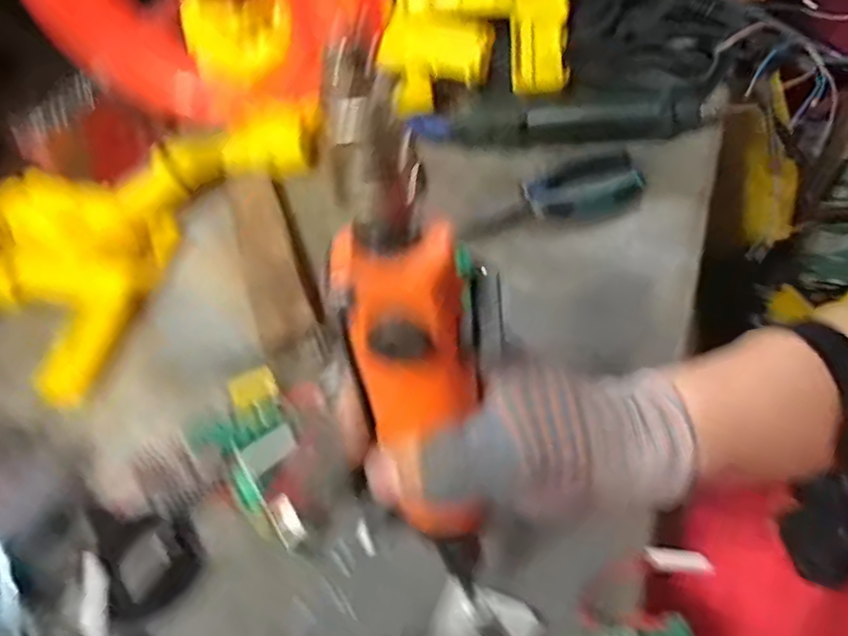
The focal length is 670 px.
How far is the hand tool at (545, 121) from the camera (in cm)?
56.9
